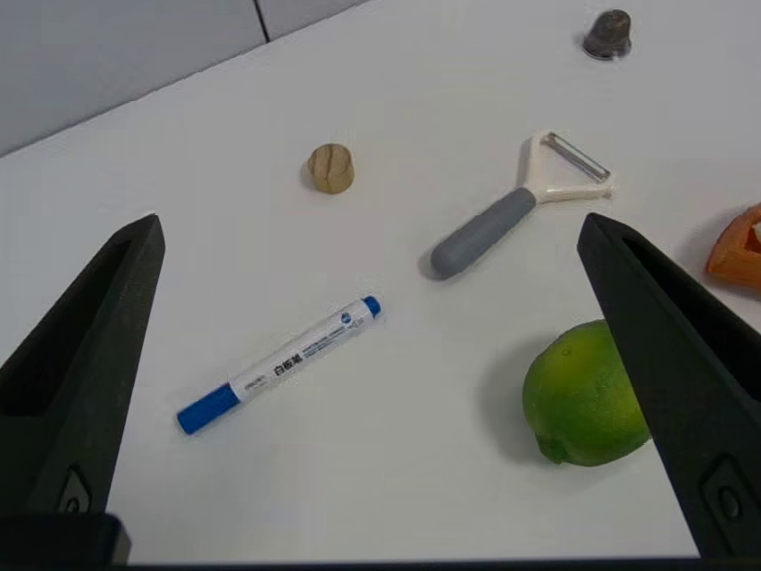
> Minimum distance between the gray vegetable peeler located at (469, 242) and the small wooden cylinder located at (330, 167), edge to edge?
8.9 centimeters
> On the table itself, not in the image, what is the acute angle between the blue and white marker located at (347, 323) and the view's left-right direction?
33°
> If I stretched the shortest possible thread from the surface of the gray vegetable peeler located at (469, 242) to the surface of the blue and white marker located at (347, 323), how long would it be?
4.2 centimeters
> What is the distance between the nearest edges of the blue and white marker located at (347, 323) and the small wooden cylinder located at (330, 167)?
9.4 centimeters
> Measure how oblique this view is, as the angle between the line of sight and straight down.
26°
